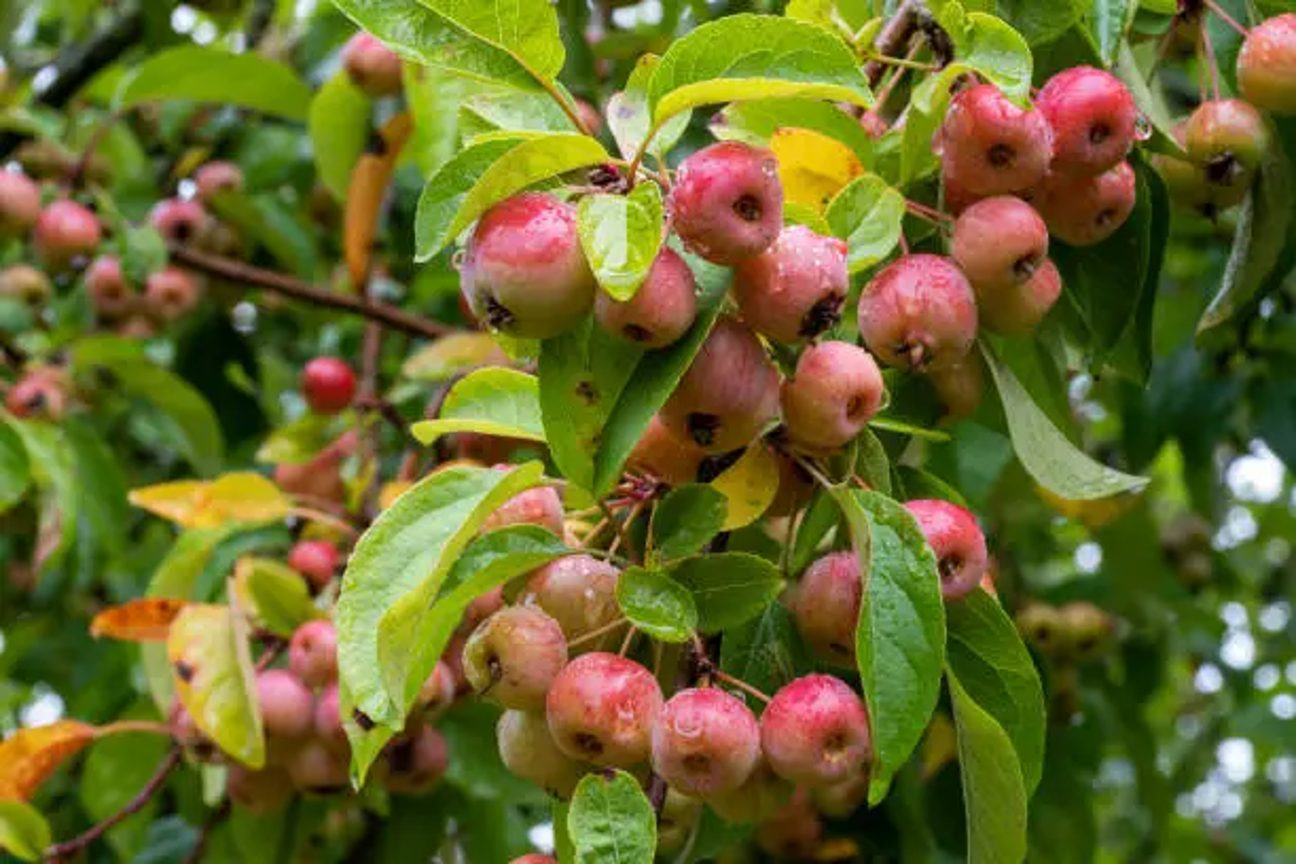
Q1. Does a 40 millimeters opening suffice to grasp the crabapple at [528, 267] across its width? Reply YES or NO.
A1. YES

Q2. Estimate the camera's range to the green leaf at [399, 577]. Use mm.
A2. 523 millimeters

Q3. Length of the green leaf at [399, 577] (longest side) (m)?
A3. 0.070 meters

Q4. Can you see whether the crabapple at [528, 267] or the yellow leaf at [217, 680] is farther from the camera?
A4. The yellow leaf

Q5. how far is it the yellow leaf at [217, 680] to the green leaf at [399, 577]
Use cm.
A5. 16.6 centimeters

